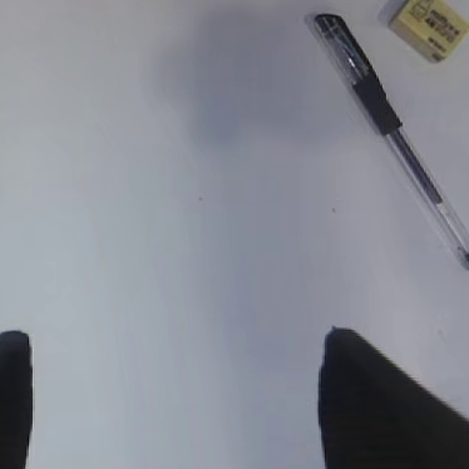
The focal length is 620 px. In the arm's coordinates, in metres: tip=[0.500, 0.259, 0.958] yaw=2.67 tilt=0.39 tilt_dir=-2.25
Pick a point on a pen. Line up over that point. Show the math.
Pen: at (398, 139)
Going straight down, the gripper lands at: (141, 283)
Error right in the picture ≈ 0.129 m
Error up in the picture ≈ 0.073 m
Picture right, in the arm's axes = (cos(yaw), sin(yaw)) = (cos(2.67), sin(2.67)) = (-0.891, 0.454)
Picture up, in the arm's axes = (-sin(yaw), cos(yaw)) = (-0.454, -0.891)
Move = error right × picture right + error up × picture up = 0.129 × (-0.891, 0.454) + 0.073 × (-0.454, -0.891) = (-0.148, -0.006) m
Target = tip + move = (0.500, 0.259) + (-0.148, -0.006) = (0.352, 0.253) m
Distance to move = √((-0.148)² + (-0.006)²) = 0.148 m
Lined up already (within 0.02 m)? 0.148 ≥ 0.02, so no
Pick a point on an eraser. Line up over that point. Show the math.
Eraser: at (429, 24)
Going straight down, the gripper lands at: (141, 283)
Error right in the picture ≈ 0.140 m
Error up in the picture ≈ 0.128 m
Picture right, in the arm's axes = (cos(yaw), sin(yaw)) = (cos(2.67), sin(2.67)) = (-0.891, 0.454)
Picture up, in the arm's axes = (-sin(yaw), cos(yaw)) = (-0.454, -0.891)
Move = error right × picture right + error up × picture up = 0.140 × (-0.891, 0.454) + 0.128 × (-0.454, -0.891) = (-0.183, -0.050) m
Target = tip + move = (0.500, 0.259) + (-0.183, -0.050) = (0.317, 0.209) m
Distance to move = √((-0.183)² + (-0.050)²) = 0.190 m
Lined up already (within 0.02 m)? 0.190 ≥ 0.02, so no
